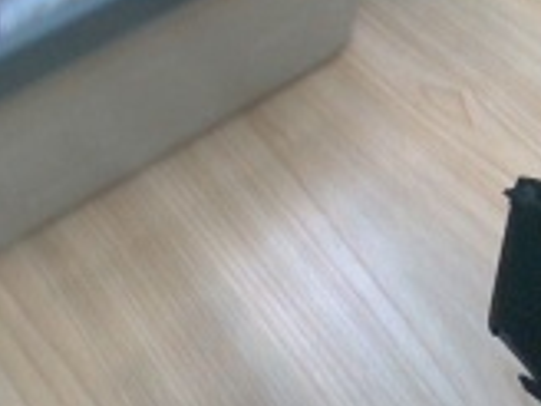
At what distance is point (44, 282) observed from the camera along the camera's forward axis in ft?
0.728

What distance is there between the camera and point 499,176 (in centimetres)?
25.0

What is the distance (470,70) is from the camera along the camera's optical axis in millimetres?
273

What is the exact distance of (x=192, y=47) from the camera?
20.5cm

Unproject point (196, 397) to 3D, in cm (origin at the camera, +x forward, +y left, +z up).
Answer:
(20.6, 2.2, -5.6)

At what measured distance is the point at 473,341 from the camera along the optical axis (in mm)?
219

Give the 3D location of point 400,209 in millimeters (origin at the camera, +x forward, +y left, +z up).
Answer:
(242, -41, -2)

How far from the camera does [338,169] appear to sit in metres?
0.248

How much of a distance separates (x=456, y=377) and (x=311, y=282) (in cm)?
4.9

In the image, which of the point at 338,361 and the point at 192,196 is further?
the point at 192,196

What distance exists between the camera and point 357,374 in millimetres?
213

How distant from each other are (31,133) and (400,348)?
0.122 meters

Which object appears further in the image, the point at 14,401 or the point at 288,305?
the point at 288,305

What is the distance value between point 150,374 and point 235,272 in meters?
0.042

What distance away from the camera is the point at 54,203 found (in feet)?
0.728

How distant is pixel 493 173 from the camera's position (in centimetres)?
25.0

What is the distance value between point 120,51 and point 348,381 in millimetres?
112

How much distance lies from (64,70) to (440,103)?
0.143 metres

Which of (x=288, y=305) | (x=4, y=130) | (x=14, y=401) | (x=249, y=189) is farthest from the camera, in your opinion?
(x=249, y=189)

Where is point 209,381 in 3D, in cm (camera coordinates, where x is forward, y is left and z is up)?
(20.9, 1.8, -5.2)

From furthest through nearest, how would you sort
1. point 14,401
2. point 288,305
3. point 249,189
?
point 249,189
point 288,305
point 14,401

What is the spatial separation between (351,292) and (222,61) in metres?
0.081

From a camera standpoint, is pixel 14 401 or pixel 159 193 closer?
pixel 14 401
